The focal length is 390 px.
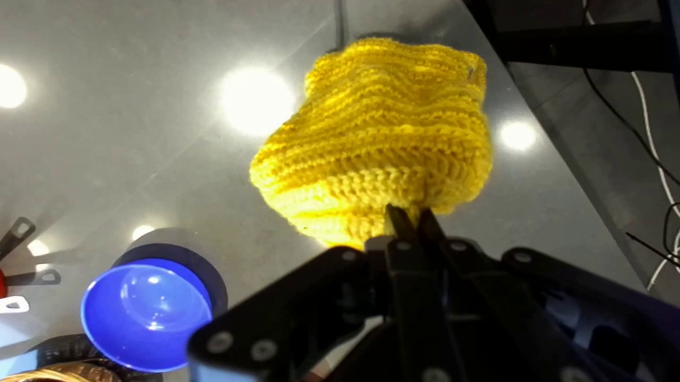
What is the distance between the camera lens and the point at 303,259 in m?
0.451

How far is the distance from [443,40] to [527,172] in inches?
6.74

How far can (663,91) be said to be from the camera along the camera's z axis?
4.397ft

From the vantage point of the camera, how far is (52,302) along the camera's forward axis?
457 millimetres

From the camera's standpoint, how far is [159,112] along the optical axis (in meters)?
0.392

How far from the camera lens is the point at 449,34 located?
37.9 centimetres

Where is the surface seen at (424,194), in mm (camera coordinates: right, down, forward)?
(35, 1, 162)

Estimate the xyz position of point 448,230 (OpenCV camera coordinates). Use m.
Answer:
(0.123, 0.044, 0.445)

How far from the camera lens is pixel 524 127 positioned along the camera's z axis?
16.20 inches

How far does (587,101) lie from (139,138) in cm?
145.8

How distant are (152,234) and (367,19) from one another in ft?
1.059

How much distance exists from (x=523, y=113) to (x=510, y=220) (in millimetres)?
121

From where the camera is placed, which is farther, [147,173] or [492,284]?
[147,173]

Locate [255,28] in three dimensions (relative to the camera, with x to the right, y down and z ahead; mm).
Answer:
(-81, -156, 372)

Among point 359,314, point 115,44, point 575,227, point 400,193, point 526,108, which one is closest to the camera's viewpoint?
point 359,314

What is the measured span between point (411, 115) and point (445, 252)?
0.077 meters

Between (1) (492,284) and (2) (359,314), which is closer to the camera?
(1) (492,284)

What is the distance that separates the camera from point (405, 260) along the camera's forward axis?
0.118 metres

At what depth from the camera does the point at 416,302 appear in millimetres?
92

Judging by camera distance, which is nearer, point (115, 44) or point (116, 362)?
point (115, 44)

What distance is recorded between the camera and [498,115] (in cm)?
40.6

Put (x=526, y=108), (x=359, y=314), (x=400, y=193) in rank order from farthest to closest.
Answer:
(x=526, y=108), (x=400, y=193), (x=359, y=314)

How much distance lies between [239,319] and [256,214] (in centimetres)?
34.5
